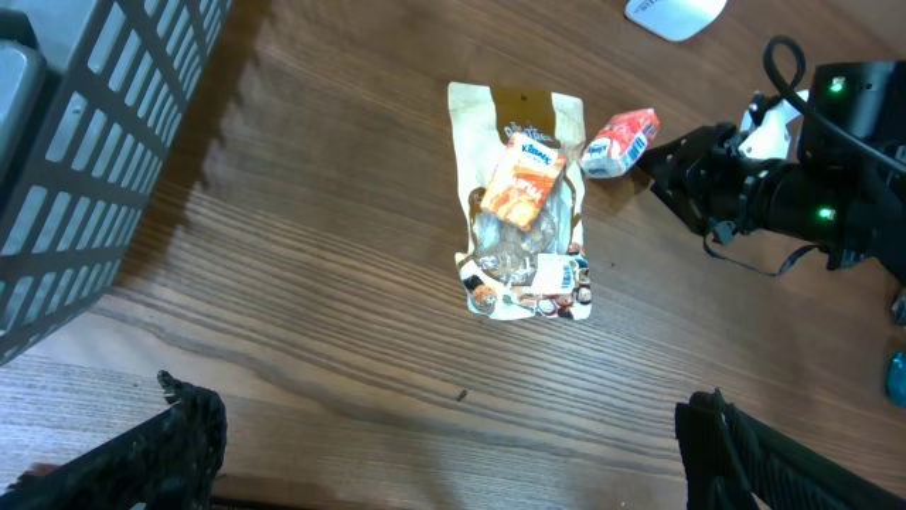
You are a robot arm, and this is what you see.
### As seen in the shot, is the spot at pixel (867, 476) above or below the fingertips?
below

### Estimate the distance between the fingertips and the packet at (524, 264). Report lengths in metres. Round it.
0.35 m

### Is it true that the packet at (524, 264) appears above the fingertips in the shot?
yes

